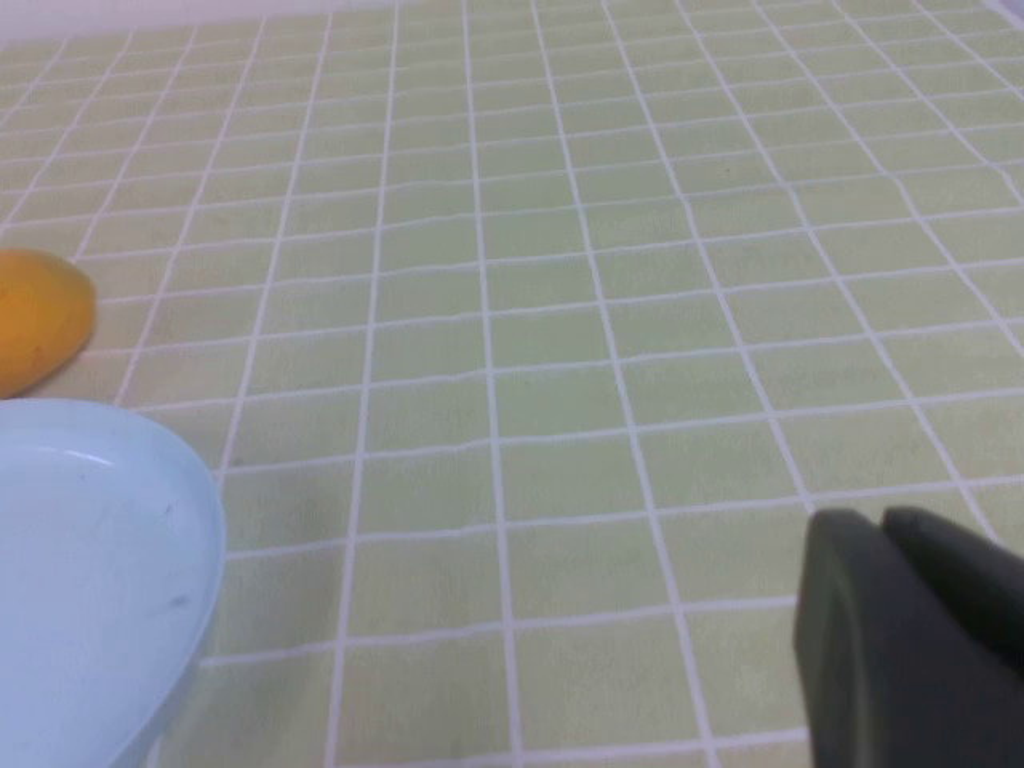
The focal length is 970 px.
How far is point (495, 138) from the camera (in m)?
0.549
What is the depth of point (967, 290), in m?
0.411
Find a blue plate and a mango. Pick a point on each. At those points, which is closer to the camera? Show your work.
Blue plate: pixel (79, 562), depth ≈ 31.7 cm
Mango: pixel (36, 320), depth ≈ 38.2 cm
Depths: 31.7 < 38.2
Closer to the camera: blue plate
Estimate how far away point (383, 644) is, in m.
0.292
